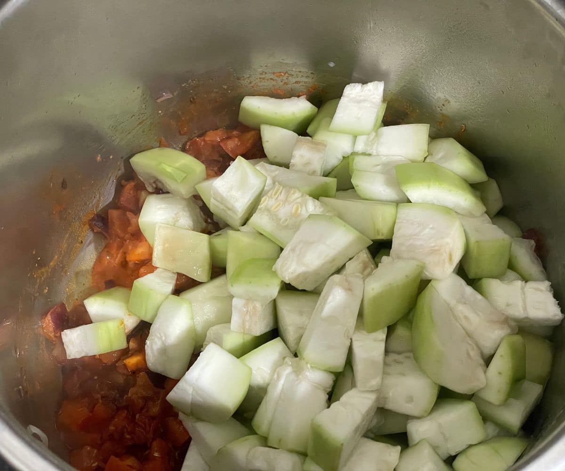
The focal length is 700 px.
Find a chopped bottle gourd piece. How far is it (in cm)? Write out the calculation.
Position in the image: (444, 345)
Endpoints: (418, 296), (471, 393)
Size in pixels = sqrt((471 - 418)^2 + (393 - 296)^2) = 111 px
Real size: about 4.0 cm
Distance from the camera = focal length * real size / size in pixels = 700 * 4.0 / 111 = 25.2 cm
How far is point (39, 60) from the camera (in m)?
0.27
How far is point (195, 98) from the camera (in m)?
0.33
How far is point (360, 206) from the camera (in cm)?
28.4
